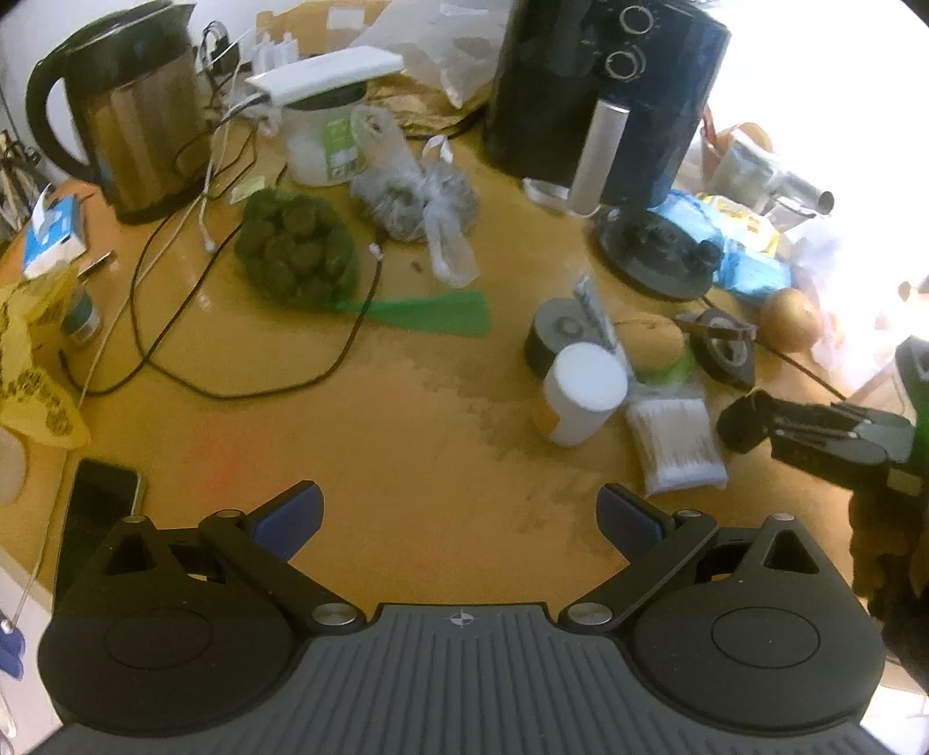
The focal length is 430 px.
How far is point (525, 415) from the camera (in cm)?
30.5
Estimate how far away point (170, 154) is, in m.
0.328
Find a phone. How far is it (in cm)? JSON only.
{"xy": [108, 491], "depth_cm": 21.6}
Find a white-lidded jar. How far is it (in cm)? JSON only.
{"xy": [585, 386], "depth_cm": 25.2}
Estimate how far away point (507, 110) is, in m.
0.407
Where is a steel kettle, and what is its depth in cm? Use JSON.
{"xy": [130, 150], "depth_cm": 29.2}
